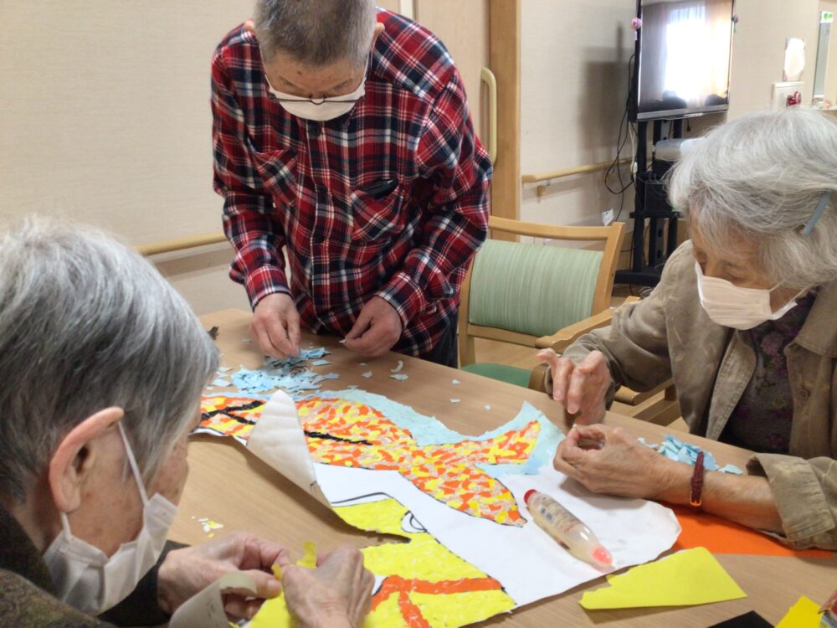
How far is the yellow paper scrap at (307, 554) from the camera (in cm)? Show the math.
Edges: (308, 541), (308, 568)
Physical span ≈ 3.7 cm
Apparent span = 568 - 541 = 27 px
Focal length ≈ 710 px
Depth = focal length · physical span / apparent span = 710 · 3.7 / 27 = 97.3 cm
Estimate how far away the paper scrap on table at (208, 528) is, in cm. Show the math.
Edges: (198, 518), (214, 536)
Physical span ≈ 3.8 cm
Apparent span = √((214 - 198)² + (536 - 518)²) = 24 px
Depth = focal length · physical span / apparent span = 710 · 3.8 / 24 = 112.4 cm
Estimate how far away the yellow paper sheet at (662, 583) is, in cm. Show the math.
Edges: (579, 602), (733, 579)
Physical span ≈ 20.6 cm
Apparent span = √((733 - 579)² + (602 - 579)²) = 156 px
Depth = focal length · physical span / apparent span = 710 · 20.6 / 156 = 93.8 cm
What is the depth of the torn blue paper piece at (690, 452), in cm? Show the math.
Edges: (637, 439), (743, 472)
Physical span ≈ 19.5 cm
Apparent span = √((743 - 637)² + (472 - 439)²) = 111 px
Depth = focal length · physical span / apparent span = 710 · 19.5 / 111 = 124.7 cm
